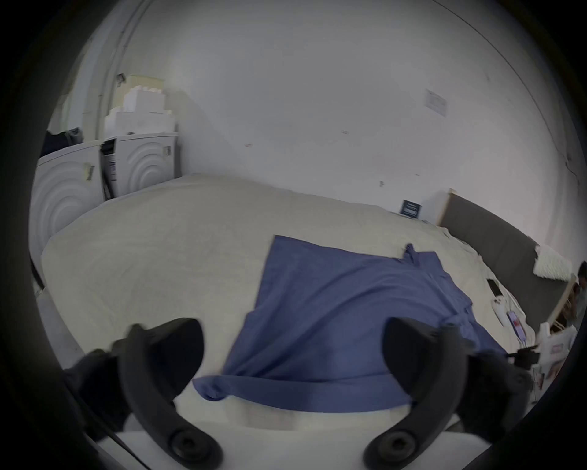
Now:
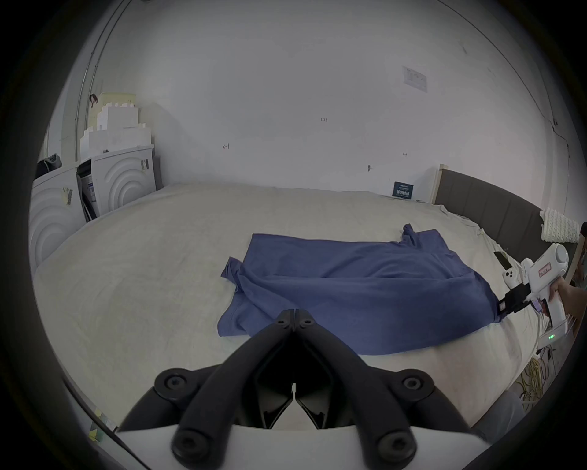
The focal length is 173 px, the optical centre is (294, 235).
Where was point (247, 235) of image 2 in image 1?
[269, 235]
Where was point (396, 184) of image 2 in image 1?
[405, 202]
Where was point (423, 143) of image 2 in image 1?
[436, 167]
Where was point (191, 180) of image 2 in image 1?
[210, 172]
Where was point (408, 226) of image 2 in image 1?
[410, 245]
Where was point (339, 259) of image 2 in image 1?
[348, 267]
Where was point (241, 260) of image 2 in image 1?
[265, 257]
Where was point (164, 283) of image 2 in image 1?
[194, 270]
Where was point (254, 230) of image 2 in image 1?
[275, 231]
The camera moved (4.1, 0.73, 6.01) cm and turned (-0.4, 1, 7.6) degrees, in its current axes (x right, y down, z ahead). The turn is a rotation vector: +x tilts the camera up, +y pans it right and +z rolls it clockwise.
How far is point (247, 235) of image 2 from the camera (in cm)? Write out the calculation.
Match in image 1: (269, 235)
Lens distortion: small
Without the rotation = (269, 235) rotated by (0.4, -1, -7.6) degrees = (266, 237)
Disparity in x = 266 - 247 = 19 px
Pixels from centre = 266 - 294 = -28 px
Depth = (focal length * move right - pixels from centre * move ahead) / disparity = (173 * 4.1 - (-28) * 6.01) / 19 = (709.3 - (-168.28)) / 19 = 877.58 / 19 = 46.2 cm
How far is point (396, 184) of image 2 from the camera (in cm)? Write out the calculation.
Match in image 1: (405, 202)
Lens distortion: too large to triangulate
Depth by eye ~ 108.8 cm
